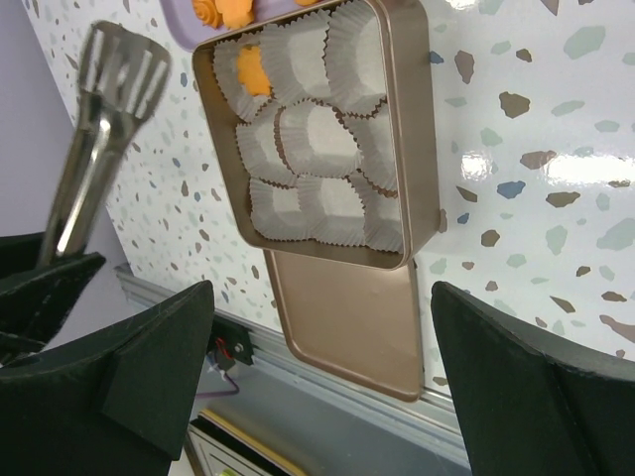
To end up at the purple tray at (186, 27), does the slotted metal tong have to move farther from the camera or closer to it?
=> farther
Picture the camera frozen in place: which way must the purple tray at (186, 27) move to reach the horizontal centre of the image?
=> right
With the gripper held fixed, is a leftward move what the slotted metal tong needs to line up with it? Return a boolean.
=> false
